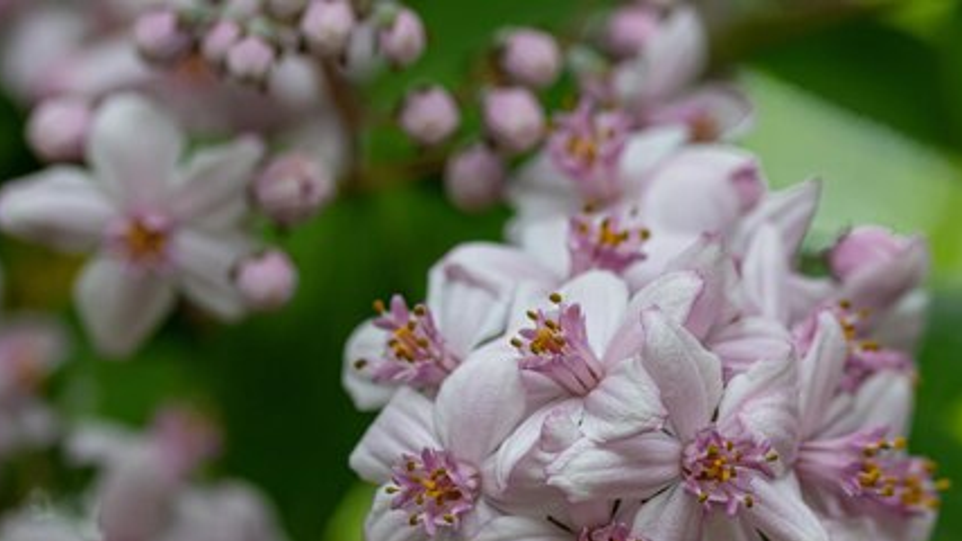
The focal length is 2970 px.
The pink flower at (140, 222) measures 2.4 centimetres across.
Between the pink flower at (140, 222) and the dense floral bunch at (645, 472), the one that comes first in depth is the dense floral bunch.
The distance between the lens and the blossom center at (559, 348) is 23.5 centimetres.
